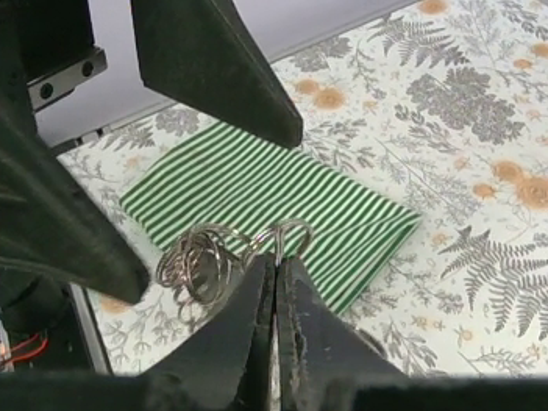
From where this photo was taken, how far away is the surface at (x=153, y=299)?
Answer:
62.7 centimeters
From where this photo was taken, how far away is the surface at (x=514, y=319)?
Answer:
55.3 centimeters
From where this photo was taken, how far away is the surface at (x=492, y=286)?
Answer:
57.7 centimeters
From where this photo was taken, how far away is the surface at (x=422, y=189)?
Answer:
66.3 centimeters
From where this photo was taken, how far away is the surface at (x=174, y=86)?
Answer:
22.6 centimeters
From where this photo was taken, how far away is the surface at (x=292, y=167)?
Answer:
69.9 centimeters
